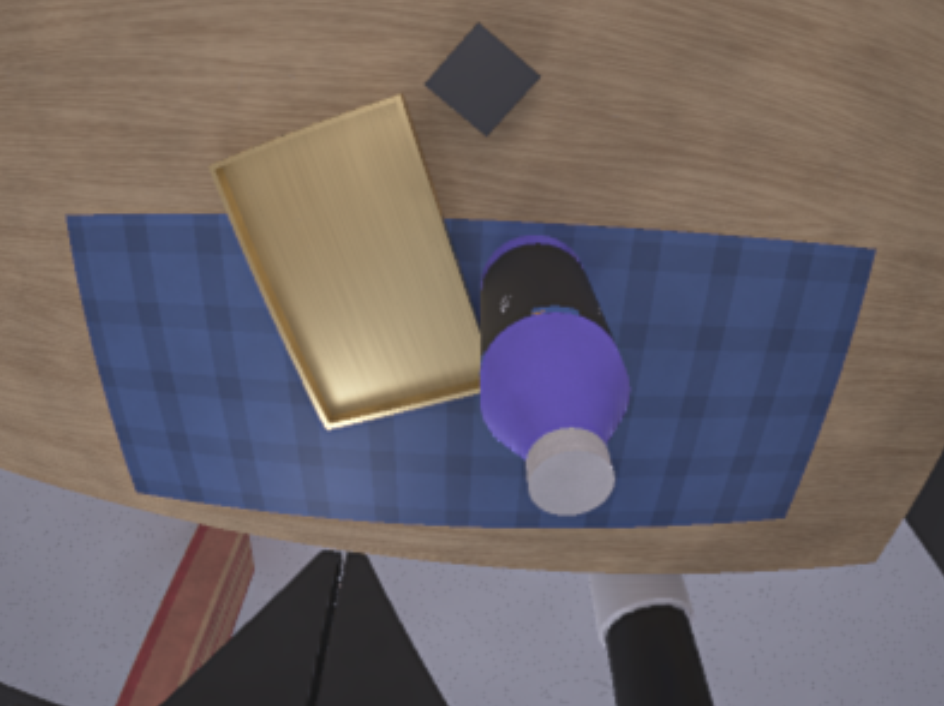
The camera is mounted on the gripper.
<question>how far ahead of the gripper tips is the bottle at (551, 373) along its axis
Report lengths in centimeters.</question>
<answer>11.5cm.</answer>
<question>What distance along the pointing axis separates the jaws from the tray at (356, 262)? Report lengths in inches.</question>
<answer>Roughly 10.0in.</answer>
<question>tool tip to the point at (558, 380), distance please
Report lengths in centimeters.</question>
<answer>It measures 12.9cm.</answer>
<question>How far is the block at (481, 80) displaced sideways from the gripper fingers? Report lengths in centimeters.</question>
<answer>Estimate: 3.0cm right.</answer>
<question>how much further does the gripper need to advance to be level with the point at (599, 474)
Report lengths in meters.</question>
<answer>About 0.076m.</answer>
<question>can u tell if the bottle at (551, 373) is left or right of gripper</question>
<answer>Right, that's it.</answer>
